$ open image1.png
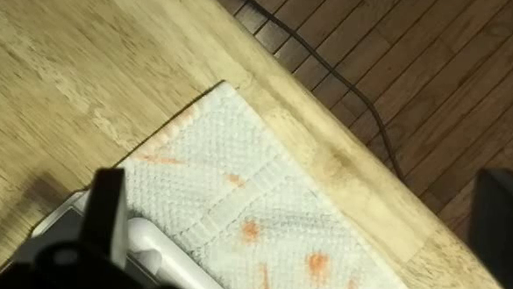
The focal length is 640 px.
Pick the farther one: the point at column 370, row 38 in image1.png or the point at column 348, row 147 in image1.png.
point at column 370, row 38 in image1.png
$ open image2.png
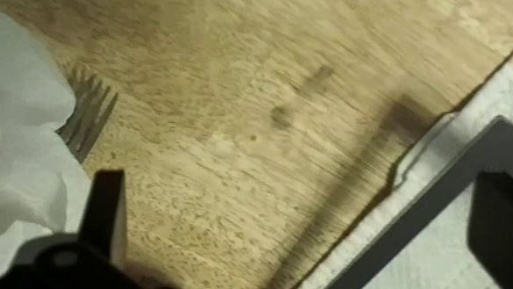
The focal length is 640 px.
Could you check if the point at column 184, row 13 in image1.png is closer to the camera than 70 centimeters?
yes
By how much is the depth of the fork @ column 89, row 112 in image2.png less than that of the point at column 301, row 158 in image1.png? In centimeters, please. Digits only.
9.5
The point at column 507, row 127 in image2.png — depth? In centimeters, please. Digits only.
31.2
